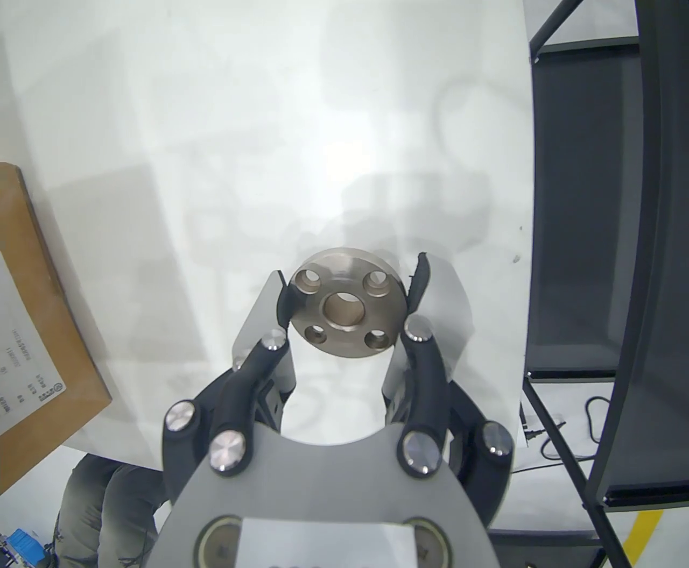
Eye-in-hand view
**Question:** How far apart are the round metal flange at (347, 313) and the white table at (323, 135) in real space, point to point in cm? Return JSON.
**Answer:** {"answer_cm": 9.2}

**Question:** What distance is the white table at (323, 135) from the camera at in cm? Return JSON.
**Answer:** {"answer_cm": 13.1}

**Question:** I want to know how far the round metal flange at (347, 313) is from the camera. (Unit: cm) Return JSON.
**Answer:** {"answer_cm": 12.1}

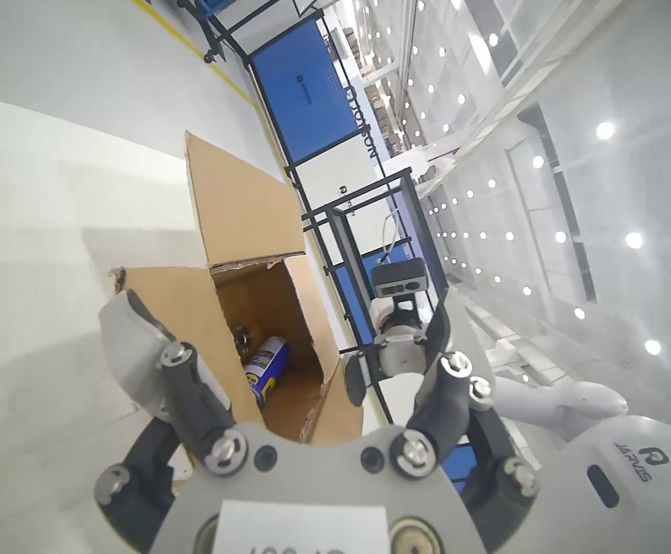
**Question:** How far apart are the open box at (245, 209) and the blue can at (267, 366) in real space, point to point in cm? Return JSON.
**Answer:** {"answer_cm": 29.2}

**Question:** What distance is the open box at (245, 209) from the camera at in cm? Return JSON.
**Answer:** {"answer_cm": 30.2}

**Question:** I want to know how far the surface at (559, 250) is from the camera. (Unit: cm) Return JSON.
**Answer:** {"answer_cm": 408.3}

